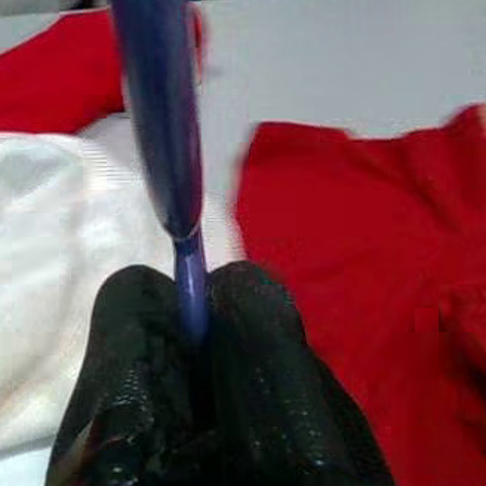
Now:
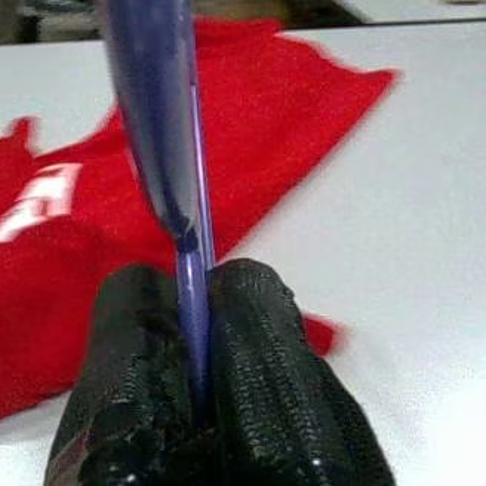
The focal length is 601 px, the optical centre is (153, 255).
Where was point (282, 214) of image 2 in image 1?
out of view
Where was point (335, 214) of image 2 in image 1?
out of view
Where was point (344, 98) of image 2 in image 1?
out of view
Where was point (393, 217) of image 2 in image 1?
out of view
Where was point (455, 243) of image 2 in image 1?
out of view
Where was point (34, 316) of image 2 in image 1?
out of view
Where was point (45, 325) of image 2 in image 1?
out of view
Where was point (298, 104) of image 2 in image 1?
out of view
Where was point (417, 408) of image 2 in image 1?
out of view
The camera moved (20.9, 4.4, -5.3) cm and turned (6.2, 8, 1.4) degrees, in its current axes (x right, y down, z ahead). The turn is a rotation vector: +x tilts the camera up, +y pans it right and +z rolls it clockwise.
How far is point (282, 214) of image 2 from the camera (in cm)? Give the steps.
Same point in image 1: out of view, so can't triangulate
Estimated depth ≈ 34.0 cm
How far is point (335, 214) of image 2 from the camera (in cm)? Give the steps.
Same point in image 1: out of view, so can't triangulate
Estimated depth ≈ 33.9 cm
